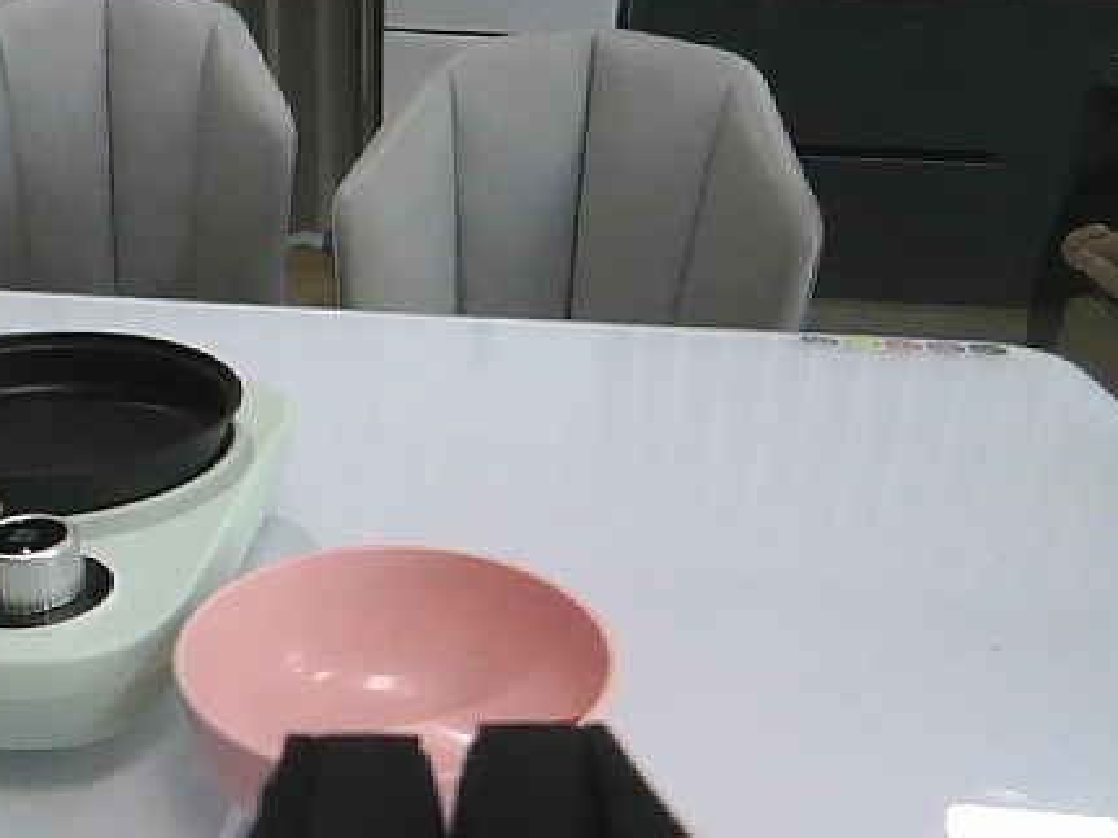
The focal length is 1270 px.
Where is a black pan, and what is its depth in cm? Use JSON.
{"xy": [24, 421], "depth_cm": 55.4}
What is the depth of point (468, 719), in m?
0.428
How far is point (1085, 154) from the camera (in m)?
2.057
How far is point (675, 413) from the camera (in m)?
0.742
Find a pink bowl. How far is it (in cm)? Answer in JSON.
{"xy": [382, 636], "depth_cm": 43.9}
